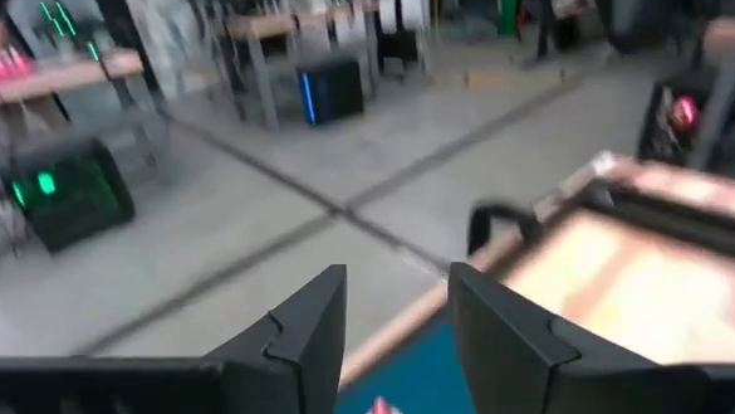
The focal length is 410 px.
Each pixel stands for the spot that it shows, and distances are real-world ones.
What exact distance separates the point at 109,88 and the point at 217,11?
112.9 cm

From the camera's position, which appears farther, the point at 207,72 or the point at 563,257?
the point at 207,72

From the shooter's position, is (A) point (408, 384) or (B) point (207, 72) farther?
(B) point (207, 72)

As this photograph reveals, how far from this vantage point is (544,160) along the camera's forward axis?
8.035 ft

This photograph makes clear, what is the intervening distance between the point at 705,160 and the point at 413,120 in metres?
1.969

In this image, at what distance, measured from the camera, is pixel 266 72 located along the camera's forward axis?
9.897 feet

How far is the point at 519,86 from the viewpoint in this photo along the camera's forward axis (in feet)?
12.078

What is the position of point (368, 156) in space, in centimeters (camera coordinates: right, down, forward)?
(0.7, -33.8, 276.0)

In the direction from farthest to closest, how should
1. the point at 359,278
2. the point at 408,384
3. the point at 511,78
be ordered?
the point at 511,78 → the point at 359,278 → the point at 408,384

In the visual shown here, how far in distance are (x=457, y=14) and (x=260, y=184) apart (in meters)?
3.968

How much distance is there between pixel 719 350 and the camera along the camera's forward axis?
1.226ft

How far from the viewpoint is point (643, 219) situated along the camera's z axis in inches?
21.14

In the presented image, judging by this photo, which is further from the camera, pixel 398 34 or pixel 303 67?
pixel 398 34

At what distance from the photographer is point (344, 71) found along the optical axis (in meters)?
3.167

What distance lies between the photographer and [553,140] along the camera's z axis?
8.767ft

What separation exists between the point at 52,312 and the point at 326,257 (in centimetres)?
122.8

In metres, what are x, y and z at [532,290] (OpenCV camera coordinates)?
(0.187, 0.095, 0.463)

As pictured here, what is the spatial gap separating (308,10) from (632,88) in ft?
8.785

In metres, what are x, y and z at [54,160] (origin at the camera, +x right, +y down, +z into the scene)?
(-1.642, -0.244, 2.100)

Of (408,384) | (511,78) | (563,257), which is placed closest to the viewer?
(408,384)

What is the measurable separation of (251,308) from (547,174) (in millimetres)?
1738

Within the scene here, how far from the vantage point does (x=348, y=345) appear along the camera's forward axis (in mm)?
1441

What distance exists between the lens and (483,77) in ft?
13.190
